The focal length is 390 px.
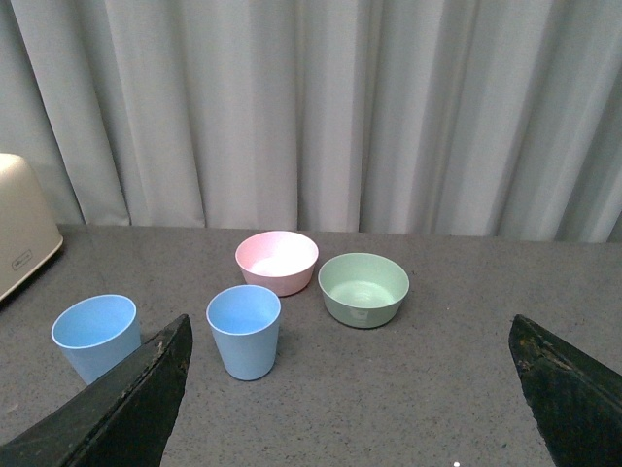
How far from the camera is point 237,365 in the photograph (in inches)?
15.85

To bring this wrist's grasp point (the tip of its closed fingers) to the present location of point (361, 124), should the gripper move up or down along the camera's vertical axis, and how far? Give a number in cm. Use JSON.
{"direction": "up", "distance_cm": 20.5}

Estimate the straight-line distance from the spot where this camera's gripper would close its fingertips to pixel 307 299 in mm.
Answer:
452

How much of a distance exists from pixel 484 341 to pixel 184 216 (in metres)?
0.53

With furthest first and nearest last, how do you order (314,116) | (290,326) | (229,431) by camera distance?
(314,116) > (290,326) > (229,431)

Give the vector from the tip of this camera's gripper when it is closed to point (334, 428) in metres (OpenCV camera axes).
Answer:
(0.015, 0.164, 0.277)

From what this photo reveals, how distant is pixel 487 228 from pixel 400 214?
166 mm

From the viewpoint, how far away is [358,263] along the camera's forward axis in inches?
22.27

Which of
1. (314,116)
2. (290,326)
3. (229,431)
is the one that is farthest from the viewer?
(314,116)

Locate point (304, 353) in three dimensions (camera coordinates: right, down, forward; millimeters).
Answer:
(-8, 138, 461)

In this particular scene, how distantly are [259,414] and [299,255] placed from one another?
10.69 inches

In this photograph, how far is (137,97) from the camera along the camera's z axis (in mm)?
579

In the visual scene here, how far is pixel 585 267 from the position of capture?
0.63m

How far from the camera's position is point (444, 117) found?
64.4 cm

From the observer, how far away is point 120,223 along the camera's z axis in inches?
28.90

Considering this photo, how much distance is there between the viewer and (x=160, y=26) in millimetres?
538

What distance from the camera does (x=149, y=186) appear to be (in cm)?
67.0

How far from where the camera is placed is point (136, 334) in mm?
402

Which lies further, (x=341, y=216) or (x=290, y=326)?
(x=341, y=216)

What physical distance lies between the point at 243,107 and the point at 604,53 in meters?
0.53

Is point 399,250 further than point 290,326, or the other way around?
point 399,250

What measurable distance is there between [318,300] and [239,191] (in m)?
0.25

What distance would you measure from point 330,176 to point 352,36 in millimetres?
217

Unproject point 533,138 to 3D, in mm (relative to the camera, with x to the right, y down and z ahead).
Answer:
(380, -171, 658)

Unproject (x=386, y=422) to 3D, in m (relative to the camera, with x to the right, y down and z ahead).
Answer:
(0.074, 0.184, 0.383)

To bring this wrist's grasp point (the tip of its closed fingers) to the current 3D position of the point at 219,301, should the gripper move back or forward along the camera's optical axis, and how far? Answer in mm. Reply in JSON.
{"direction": "forward", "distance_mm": 322}
